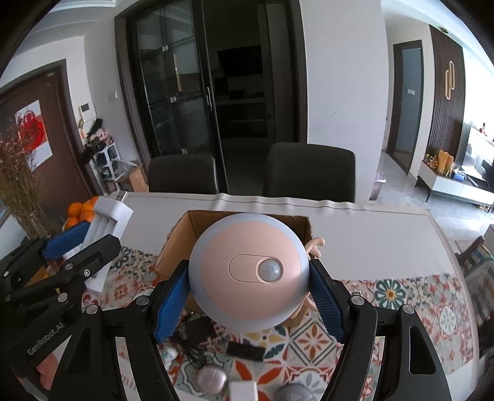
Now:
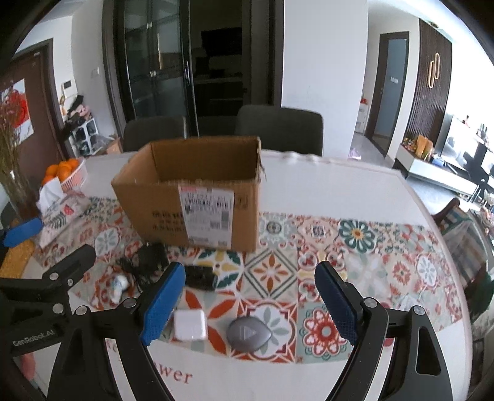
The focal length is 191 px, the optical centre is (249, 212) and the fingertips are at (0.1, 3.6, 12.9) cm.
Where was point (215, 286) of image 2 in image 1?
[264, 357]
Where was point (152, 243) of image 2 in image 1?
[199, 317]
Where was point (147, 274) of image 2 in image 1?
[198, 348]
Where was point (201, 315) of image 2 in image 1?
[254, 385]
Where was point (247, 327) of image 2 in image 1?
[294, 393]
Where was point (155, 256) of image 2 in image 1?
[206, 332]
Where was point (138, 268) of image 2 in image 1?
[187, 340]
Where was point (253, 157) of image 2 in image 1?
[302, 234]
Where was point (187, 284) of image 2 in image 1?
[237, 355]
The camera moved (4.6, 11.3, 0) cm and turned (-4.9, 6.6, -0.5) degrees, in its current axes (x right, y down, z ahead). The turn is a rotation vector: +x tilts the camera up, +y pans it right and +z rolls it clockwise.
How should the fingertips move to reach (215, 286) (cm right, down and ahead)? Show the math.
Match in image 1: (264, 357)
Lens distortion: too large to triangulate
Estimated depth: about 28.1 cm
Right of the camera: about -5.4 cm
Down from the camera: about 11.6 cm
From the fingertips = (right, down, depth) - fingertips = (-5.4, 11.6, 28.1) - (0.1, 3.6, 12.9) = (-5.5, 8.0, 15.2) cm
Between the fingers? no
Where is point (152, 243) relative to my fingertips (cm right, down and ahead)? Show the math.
Match in image 1: (199, 317)
Lens distortion: too large to triangulate
Estimated depth: about 31.6 cm
Right of the camera: about -17.9 cm
Down from the camera: about 5.8 cm
From the fingertips = (right, down, depth) - fingertips = (-17.9, 5.8, 31.6) - (0.1, 3.6, 12.9) = (-18.0, 2.2, 18.7) cm
Between the fingers? no
